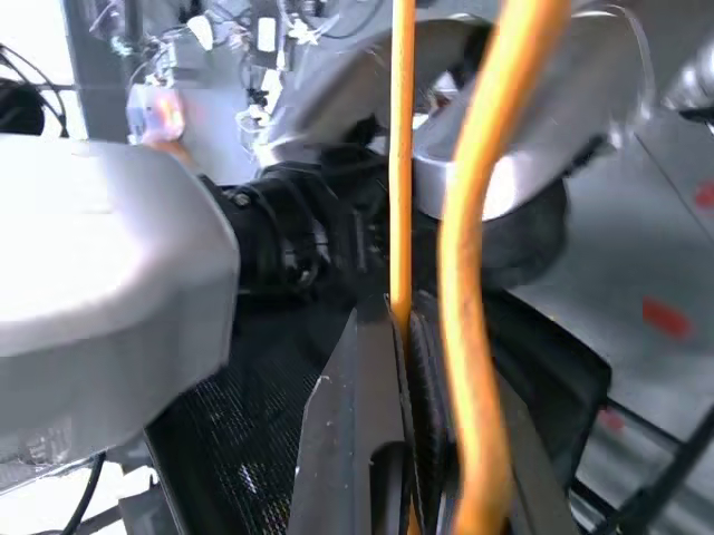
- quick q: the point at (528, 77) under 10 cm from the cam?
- yes
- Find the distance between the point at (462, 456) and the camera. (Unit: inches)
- Close to 2.4 in.
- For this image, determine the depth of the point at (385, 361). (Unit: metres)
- Around 0.071 m.
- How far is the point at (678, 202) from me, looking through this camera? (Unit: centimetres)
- About 73.2 cm.
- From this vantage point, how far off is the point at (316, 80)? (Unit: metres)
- Roughly 0.446 m from the viewpoint.
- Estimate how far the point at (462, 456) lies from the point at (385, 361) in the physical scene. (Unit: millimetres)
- Just about 18 mm.
